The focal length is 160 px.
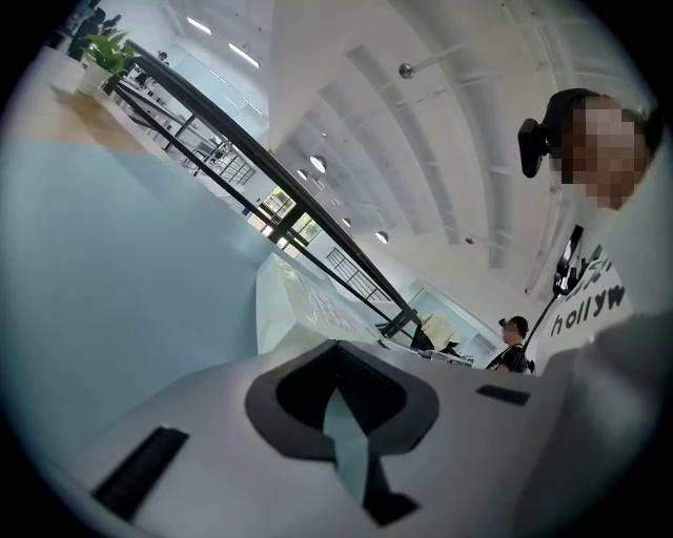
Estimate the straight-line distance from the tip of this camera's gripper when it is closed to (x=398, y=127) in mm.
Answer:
3668

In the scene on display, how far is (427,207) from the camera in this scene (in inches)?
139.75

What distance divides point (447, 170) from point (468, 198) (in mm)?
679

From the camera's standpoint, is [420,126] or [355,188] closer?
[420,126]

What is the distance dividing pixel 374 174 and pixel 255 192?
14.358ft

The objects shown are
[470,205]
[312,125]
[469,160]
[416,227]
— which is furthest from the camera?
[416,227]

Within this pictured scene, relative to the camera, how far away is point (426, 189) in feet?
10.318

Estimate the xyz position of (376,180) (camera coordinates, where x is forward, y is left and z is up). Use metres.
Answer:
(3.928, -1.059, 2.333)

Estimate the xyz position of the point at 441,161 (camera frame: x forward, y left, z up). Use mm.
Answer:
(2337, -1922, 1962)

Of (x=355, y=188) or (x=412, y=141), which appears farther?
(x=355, y=188)

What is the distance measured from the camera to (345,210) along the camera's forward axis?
240.59 inches

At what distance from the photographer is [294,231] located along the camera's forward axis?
7.099 m

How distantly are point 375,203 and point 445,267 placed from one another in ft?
9.242

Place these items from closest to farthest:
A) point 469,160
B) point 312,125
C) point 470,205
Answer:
point 469,160
point 470,205
point 312,125

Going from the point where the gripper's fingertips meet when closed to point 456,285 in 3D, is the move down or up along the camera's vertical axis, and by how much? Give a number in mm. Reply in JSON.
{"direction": "down", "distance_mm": 433}

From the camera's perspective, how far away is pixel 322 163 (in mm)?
3245

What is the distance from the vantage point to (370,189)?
14.438 ft

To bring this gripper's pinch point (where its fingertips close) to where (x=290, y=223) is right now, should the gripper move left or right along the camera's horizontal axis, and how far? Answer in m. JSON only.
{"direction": "left", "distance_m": 0.245}

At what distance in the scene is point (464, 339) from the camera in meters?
3.722

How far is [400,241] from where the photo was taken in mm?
5116

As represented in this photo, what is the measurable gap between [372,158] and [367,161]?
206 mm

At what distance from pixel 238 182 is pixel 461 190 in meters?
6.249

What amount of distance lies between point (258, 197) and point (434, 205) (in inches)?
229.79

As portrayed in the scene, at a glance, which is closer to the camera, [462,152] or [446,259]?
[462,152]

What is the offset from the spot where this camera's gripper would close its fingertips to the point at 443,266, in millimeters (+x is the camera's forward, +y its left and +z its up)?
(3847, -2919, 57)

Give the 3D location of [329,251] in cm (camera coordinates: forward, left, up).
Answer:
(781.6, 39.5, 73.6)

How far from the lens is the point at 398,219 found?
4.714 meters
